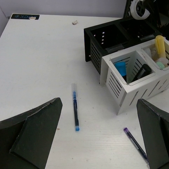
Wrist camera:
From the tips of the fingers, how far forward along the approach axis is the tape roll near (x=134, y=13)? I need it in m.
0.278
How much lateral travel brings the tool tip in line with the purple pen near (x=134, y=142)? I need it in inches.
right by 3.3
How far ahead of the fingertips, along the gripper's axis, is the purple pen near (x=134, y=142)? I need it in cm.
2.7
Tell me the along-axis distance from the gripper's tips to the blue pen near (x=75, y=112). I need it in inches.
3.9
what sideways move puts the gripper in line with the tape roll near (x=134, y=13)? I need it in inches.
right by 3.2
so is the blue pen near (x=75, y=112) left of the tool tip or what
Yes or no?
yes
